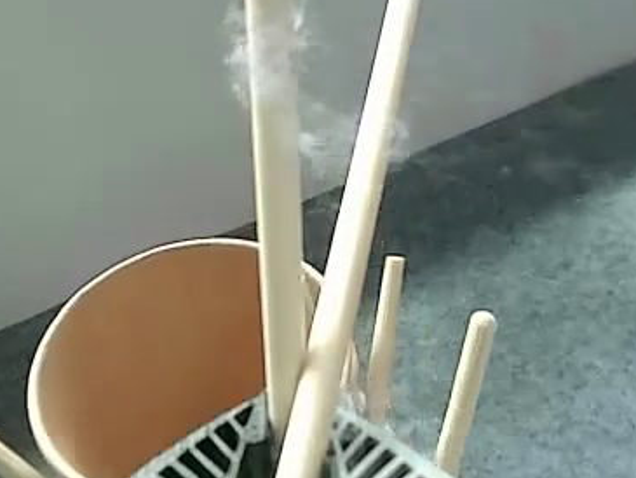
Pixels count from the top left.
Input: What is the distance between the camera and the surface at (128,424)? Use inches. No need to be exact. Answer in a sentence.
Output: Measured from the camera, the surface at (128,424) is 9 inches away.
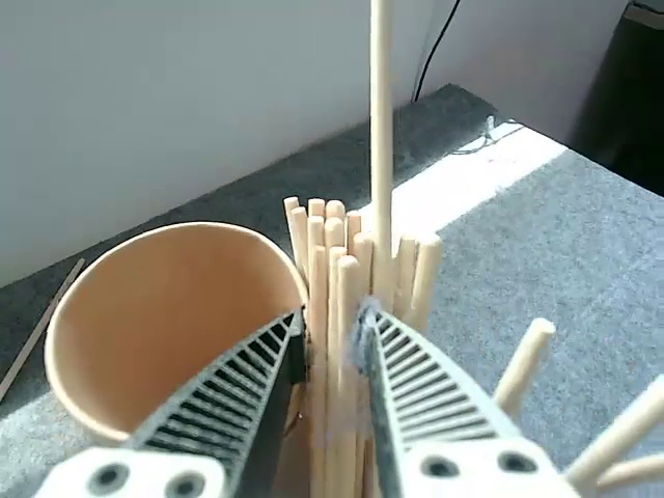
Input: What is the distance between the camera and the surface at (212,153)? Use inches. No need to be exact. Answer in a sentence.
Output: Measured from the camera, the surface at (212,153) is 17 inches away.
